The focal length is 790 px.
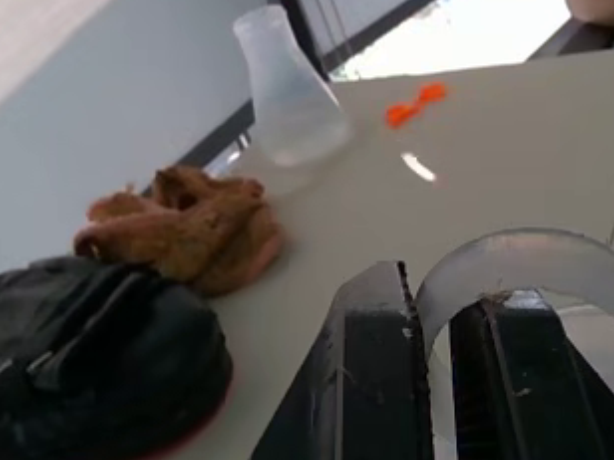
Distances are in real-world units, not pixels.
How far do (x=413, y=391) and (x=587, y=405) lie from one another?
0.016 metres

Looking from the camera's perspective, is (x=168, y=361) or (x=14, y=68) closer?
(x=168, y=361)

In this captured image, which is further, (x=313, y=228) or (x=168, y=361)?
(x=313, y=228)

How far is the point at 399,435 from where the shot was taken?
67 millimetres

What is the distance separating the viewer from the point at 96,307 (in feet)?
1.552

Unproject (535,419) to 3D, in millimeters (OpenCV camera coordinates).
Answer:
(20, 16, 67)

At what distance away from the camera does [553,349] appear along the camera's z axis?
0.249ft

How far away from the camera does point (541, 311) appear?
0.269 ft

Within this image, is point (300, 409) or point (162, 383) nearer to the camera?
point (300, 409)

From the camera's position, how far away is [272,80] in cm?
69.0

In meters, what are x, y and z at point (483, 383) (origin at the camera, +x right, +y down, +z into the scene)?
(0.017, 0.014, 0.074)

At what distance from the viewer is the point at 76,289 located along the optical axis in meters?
0.493

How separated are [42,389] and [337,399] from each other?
397 mm

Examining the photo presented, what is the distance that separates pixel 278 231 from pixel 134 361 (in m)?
0.177

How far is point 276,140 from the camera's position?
704 mm

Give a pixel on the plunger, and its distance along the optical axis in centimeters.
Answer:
[549,283], 8.6 centimeters

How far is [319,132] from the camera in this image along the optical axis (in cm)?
70.4

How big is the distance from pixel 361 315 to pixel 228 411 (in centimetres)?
40.1
